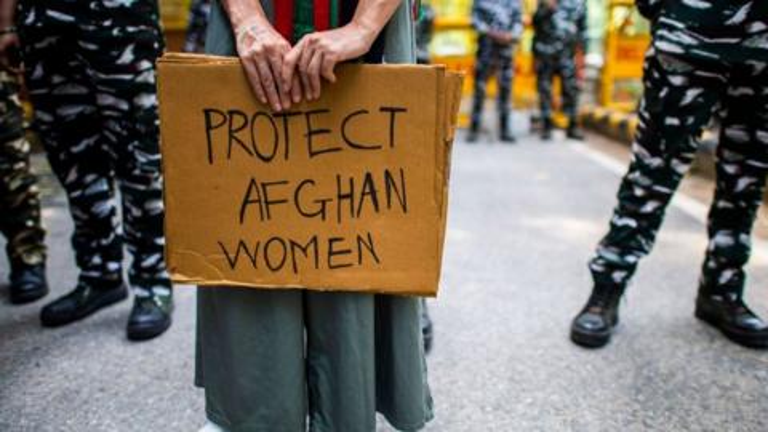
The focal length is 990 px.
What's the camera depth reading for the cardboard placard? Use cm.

172

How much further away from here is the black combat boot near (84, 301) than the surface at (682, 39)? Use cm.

41

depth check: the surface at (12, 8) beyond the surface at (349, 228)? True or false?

true

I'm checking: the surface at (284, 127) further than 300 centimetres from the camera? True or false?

false

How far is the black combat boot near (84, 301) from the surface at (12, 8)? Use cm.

78

